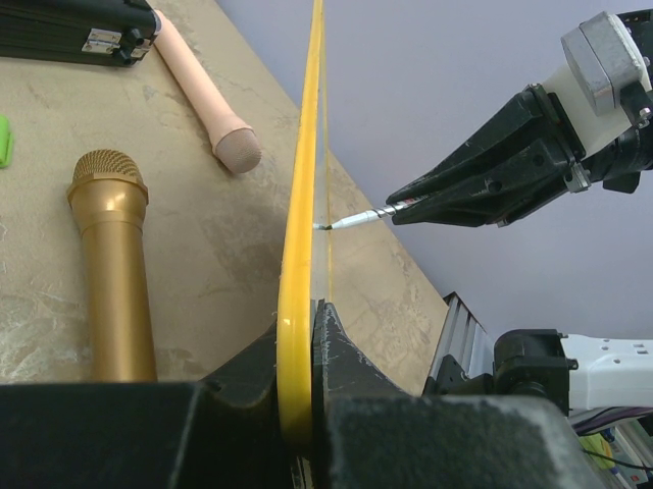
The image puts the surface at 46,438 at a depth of 3.7 centimetres.
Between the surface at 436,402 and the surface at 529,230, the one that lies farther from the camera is the surface at 529,230.
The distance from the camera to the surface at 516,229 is 66.5 centimetres.
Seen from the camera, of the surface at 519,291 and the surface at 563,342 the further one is the surface at 519,291.
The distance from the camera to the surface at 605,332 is 66.0 centimetres.
